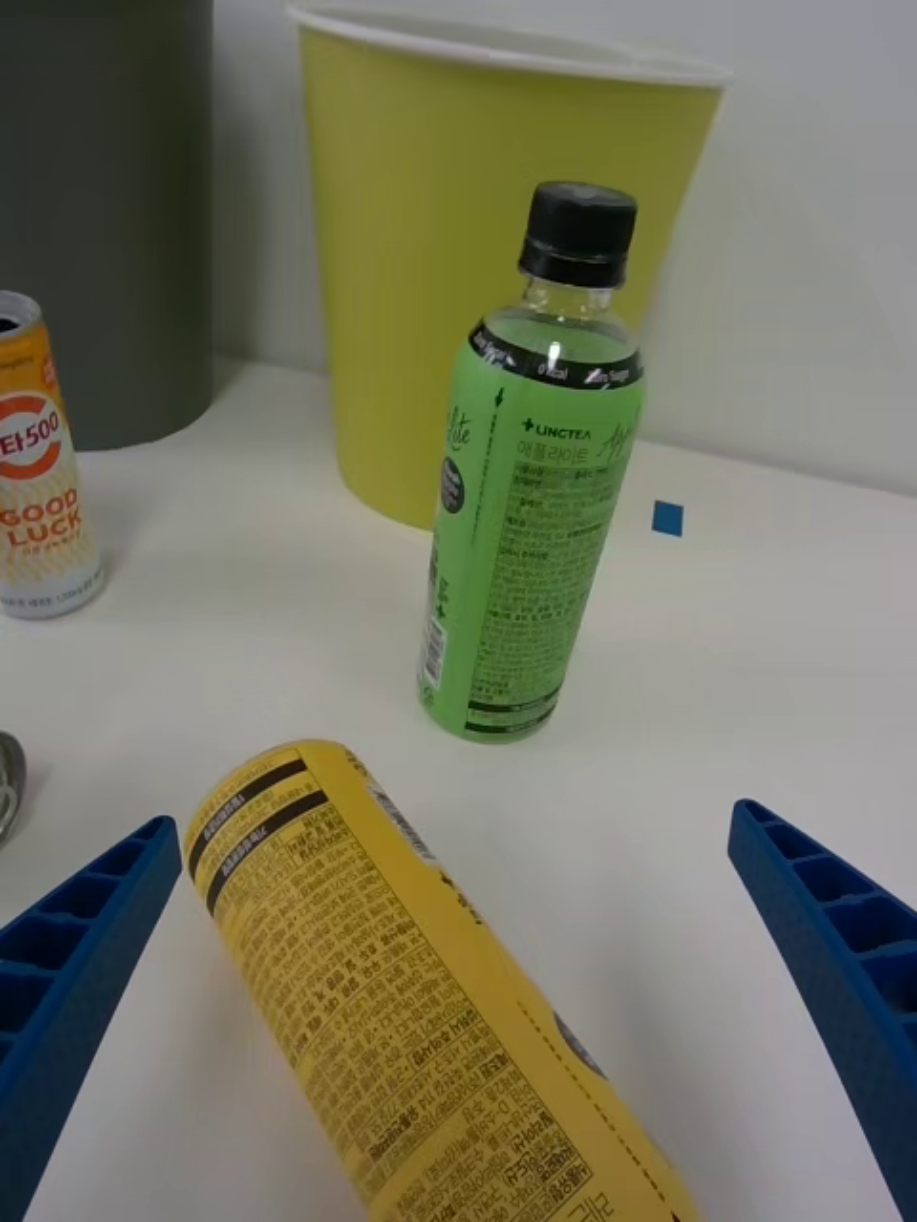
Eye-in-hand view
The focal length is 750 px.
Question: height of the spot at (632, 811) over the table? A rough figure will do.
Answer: approximately 0 mm

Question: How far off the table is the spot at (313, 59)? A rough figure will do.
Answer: approximately 216 mm

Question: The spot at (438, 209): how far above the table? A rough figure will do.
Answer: approximately 173 mm

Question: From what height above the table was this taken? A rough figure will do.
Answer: approximately 251 mm

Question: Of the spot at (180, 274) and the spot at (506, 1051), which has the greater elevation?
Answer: the spot at (180, 274)

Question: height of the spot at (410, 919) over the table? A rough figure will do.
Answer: approximately 64 mm

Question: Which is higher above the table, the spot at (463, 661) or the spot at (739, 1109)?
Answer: the spot at (463, 661)

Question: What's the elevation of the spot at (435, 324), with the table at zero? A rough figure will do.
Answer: approximately 123 mm

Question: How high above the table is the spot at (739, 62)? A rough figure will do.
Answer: approximately 230 mm

